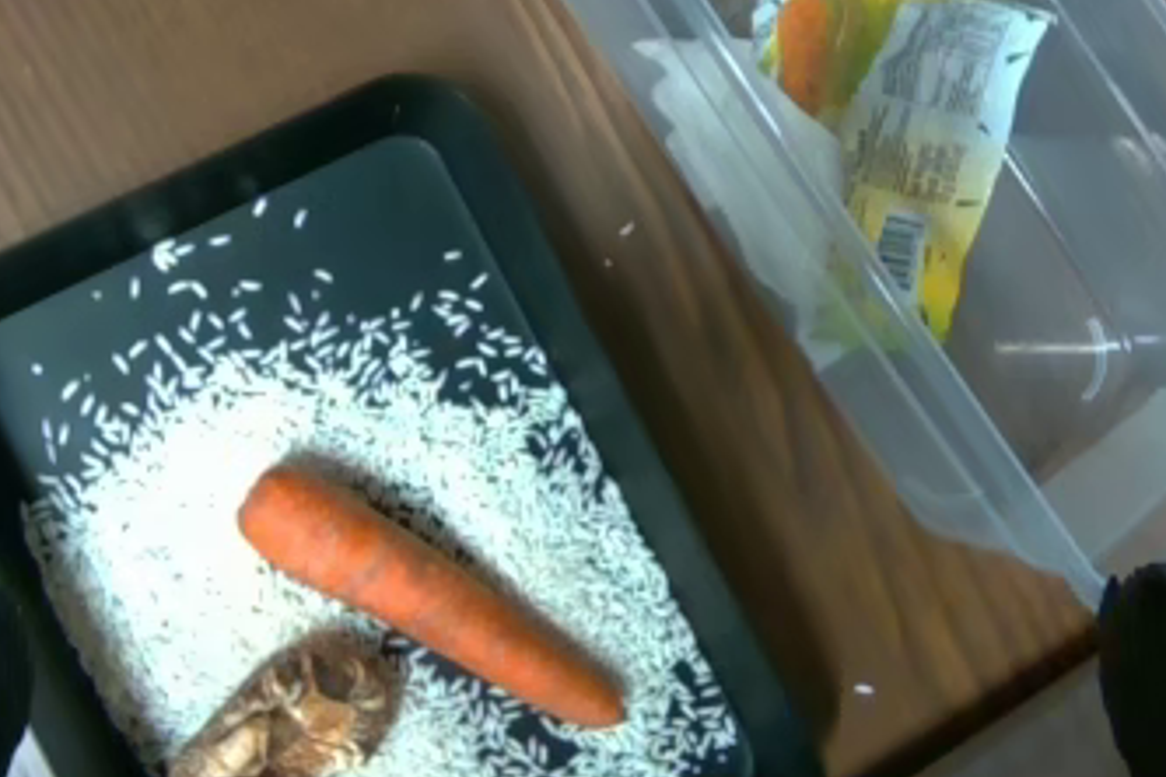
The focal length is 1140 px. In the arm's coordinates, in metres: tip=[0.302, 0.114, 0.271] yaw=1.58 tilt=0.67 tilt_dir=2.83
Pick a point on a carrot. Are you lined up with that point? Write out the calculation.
Carrot: at (316, 530)
Where the gripper would land if it went straight down: (348, 478)
Error right in the image ≈ -0.010 m
Error up in the image ≈ -0.014 m
Image right, in the arm's axes = (cos(yaw), sin(yaw)) = (cos(1.58), sin(1.58)) = (-0.009, 1.000)
Image up, in the arm's axes = (-sin(yaw), cos(yaw)) = (-1.000, -0.009)
Move = error right × image right + error up × image up = -0.010 × (-0.009, 1.000) + (-0.014) × (-1.000, -0.009) = (0.014, -0.010) m
Target = tip + move = (0.302, 0.114) + (0.014, -0.010) = (0.316, 0.104) m
Length of the move = √(0.014² + (-0.010)²) = 0.017 m
Lined up (within 0.02 m)? 0.017 < 0.02, so yes
